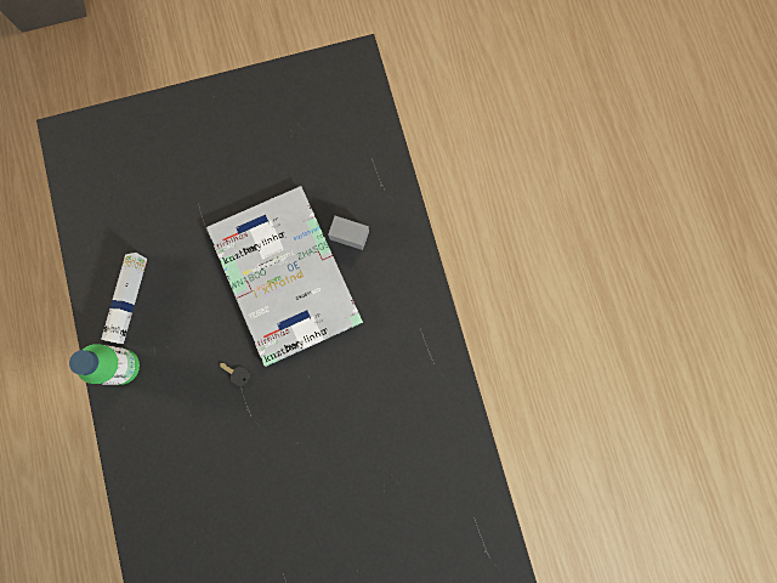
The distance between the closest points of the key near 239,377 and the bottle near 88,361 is 11.4 cm.
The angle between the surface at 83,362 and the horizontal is 0°.
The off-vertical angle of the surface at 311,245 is 90°.
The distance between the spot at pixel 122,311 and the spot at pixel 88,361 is 10.7 cm.
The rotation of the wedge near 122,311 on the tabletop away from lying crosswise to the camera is 78°.
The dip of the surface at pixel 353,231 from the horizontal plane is 0°.
